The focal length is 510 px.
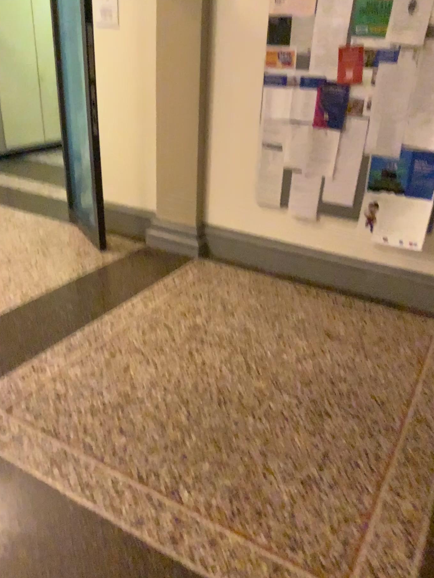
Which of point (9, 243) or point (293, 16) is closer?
point (293, 16)

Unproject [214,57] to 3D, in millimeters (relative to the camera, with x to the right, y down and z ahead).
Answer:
(-15, -1558, 3401)

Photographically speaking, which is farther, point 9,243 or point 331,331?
point 9,243

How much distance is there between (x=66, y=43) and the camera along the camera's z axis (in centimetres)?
395

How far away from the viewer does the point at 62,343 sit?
2.83 meters

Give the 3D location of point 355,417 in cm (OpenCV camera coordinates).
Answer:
(64, 59, 237)

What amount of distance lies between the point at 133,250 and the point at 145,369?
168 centimetres

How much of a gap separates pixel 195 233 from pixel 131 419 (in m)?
1.91

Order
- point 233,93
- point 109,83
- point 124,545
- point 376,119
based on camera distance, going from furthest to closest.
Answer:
point 109,83
point 233,93
point 376,119
point 124,545

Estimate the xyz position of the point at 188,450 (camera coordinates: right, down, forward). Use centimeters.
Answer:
(-12, 68, 213)

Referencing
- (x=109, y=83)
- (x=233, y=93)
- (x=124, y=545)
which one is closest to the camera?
(x=124, y=545)

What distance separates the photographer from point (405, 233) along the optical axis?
3.13 meters

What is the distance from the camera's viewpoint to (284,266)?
3690 mm

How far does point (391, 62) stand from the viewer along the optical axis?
286 cm

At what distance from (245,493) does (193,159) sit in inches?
96.8

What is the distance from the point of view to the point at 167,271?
148 inches

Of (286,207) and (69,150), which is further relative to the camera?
(69,150)

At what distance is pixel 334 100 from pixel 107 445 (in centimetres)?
236

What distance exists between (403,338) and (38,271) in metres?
2.53

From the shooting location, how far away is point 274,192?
3.53m

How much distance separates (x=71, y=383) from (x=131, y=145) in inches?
86.1

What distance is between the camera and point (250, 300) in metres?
3.41

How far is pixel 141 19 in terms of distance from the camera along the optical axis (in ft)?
11.7
